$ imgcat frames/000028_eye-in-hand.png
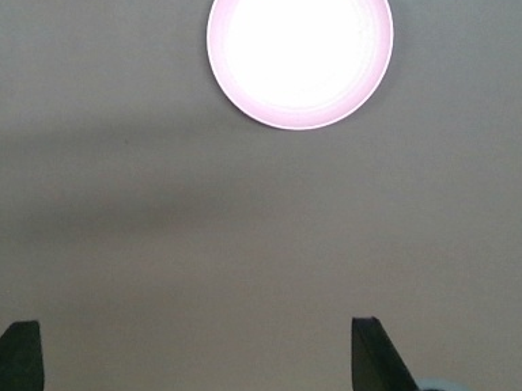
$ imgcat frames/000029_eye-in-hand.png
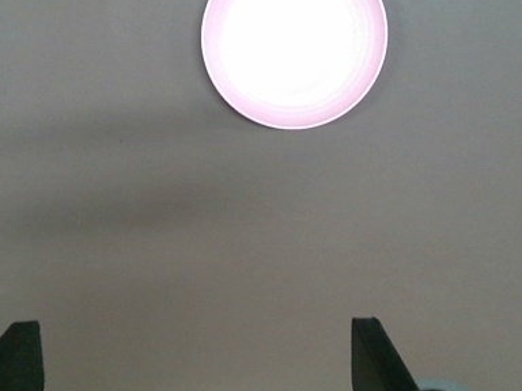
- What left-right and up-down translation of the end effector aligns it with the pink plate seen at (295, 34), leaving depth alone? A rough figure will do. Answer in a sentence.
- Move 8 cm to the right and 12 cm up to align with the pink plate seen at (295, 34).
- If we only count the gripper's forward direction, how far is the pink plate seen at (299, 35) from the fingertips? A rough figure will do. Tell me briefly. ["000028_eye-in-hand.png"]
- The pink plate seen at (299, 35) is 42 cm ahead.
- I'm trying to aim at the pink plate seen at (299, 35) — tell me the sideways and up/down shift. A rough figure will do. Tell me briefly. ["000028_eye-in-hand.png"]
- That's 9 cm to the right and 12 cm up.
